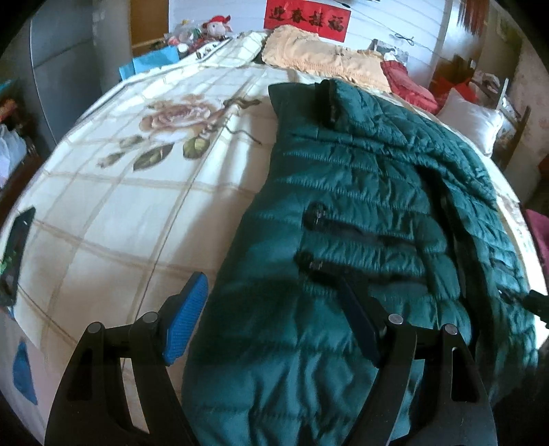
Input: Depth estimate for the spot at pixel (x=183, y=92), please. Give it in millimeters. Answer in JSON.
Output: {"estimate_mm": 405}
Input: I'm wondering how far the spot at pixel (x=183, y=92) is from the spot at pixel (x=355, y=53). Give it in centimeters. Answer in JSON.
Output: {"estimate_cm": 101.4}
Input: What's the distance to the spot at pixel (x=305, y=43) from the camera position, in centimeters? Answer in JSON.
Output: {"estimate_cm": 76.2}
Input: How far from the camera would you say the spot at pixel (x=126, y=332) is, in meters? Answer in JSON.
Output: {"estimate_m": 0.062}
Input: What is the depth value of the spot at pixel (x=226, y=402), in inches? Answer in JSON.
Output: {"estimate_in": 3.1}
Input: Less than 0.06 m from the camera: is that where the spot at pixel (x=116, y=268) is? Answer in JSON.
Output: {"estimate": false}
